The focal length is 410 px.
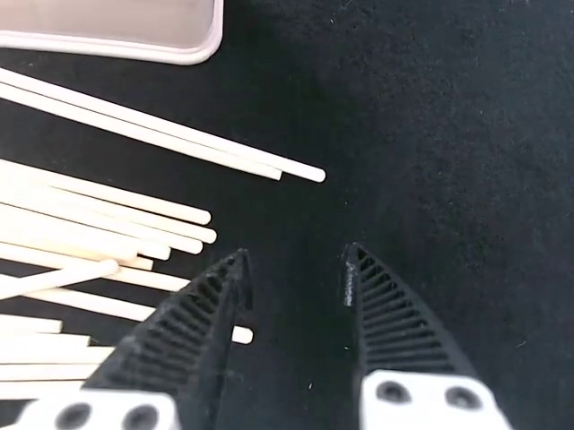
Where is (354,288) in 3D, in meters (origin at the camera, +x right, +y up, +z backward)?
(0.021, -0.022, -0.115)

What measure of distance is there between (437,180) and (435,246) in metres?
0.03

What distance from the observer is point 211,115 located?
0.19 metres

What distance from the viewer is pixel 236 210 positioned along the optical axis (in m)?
0.18

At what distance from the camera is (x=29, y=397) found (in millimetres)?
151

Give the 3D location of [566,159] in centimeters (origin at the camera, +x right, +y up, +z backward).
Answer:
(14.4, 2.5, -20.6)

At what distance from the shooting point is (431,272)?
0.602 feet

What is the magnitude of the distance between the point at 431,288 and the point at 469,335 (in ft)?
0.08

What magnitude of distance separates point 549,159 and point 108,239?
0.694 ft

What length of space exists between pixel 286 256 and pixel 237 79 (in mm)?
86

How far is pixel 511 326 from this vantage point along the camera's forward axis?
18.3 centimetres

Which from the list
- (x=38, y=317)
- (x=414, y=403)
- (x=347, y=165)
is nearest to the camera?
(x=414, y=403)

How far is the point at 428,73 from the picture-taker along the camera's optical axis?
20.7cm

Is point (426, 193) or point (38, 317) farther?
point (426, 193)

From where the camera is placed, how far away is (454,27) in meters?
0.21

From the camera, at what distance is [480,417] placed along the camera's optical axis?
0.07 metres

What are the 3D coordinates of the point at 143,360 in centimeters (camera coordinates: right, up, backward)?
(-3.0, -3.3, -8.8)

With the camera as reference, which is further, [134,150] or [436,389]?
[134,150]

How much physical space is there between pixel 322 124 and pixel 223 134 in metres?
0.05

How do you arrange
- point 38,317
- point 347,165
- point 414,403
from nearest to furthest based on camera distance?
point 414,403
point 38,317
point 347,165

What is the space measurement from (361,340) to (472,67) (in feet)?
0.57

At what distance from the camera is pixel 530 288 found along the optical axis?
188 millimetres

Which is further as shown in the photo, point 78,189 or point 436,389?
point 78,189
